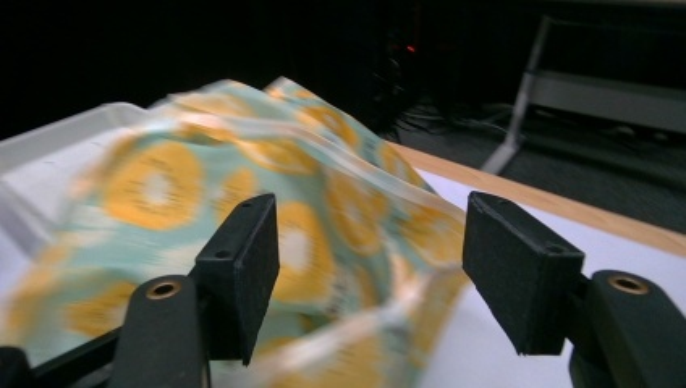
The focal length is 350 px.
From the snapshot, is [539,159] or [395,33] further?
[395,33]

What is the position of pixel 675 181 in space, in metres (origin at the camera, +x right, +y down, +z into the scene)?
(1.386, -0.050, 1.455)

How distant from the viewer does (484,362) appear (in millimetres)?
259

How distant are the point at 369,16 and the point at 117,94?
100.6 centimetres

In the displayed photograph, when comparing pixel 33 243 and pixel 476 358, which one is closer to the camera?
pixel 476 358

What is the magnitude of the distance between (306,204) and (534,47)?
155.9 centimetres

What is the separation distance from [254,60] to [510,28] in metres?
1.223

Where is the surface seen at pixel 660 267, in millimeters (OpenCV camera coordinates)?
(291, 67, 319)

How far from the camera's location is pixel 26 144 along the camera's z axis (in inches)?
18.82

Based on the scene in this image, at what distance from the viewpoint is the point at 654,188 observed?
4.694 feet

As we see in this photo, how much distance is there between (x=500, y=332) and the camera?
0.911 ft

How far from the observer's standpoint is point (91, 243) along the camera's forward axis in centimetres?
13.9

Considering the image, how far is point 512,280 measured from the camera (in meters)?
0.078

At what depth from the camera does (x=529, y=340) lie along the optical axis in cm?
7.3

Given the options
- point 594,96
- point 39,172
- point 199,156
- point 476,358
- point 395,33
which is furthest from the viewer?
point 395,33

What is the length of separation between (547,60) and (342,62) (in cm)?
88.8

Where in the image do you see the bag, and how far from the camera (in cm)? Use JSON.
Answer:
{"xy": [164, 185], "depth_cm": 16.2}

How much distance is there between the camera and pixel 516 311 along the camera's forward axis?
0.077 meters
